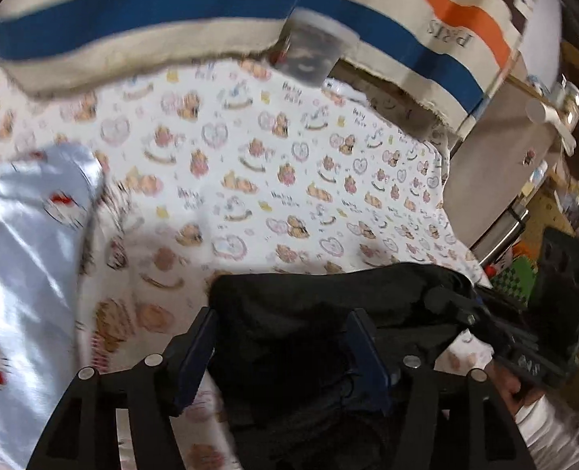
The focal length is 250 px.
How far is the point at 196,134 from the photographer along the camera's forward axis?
0.269m

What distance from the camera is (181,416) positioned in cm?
12.0

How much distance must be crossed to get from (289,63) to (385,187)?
1.007 ft

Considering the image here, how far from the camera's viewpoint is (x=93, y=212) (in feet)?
0.540

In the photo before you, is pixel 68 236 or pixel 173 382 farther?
pixel 68 236

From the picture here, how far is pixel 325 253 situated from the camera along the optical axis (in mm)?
291

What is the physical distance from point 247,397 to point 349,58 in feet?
1.505

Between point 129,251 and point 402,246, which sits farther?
point 402,246

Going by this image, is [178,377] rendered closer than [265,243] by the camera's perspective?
Yes

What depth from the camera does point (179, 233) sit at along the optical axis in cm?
23.4

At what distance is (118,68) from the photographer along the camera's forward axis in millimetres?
169

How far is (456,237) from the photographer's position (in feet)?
1.749

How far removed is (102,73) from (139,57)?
4.4 centimetres

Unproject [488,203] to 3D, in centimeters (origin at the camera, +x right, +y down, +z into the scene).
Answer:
(48.6, -8.3, 45.8)

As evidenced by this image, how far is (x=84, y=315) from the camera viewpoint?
0.383 ft

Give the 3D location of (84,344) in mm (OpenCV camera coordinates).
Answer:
(-133, 69, 107)

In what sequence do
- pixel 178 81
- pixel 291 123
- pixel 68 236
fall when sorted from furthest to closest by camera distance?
pixel 291 123, pixel 178 81, pixel 68 236

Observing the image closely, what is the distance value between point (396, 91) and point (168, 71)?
1.696ft

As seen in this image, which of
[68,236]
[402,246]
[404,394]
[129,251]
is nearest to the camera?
[404,394]

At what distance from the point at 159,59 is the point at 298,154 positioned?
0.237 m

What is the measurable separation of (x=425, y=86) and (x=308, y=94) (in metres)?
0.226

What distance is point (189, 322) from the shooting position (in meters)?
0.171

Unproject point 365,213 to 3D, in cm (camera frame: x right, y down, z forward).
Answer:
(13.4, -3.9, 42.0)
